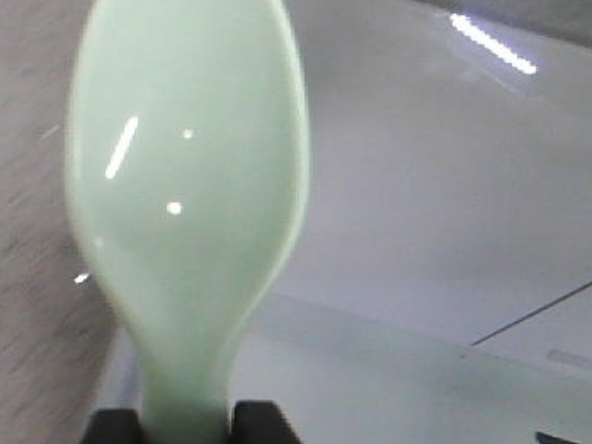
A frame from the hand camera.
For the spot at pixel 555,256 versus the spot at pixel 68,301, the deeper object is the spot at pixel 555,256.
For the spot at pixel 28,431 versus the spot at pixel 206,51, the deeper object is the spot at pixel 28,431.
For the spot at pixel 453,424 versus the spot at pixel 300,145, the deeper object is the spot at pixel 453,424.
The estimated depth of the spot at pixel 358,405 from the camera is 102 cm.
Taking depth into account, the spot at pixel 555,256 and the spot at pixel 68,301 are 59 cm apart.
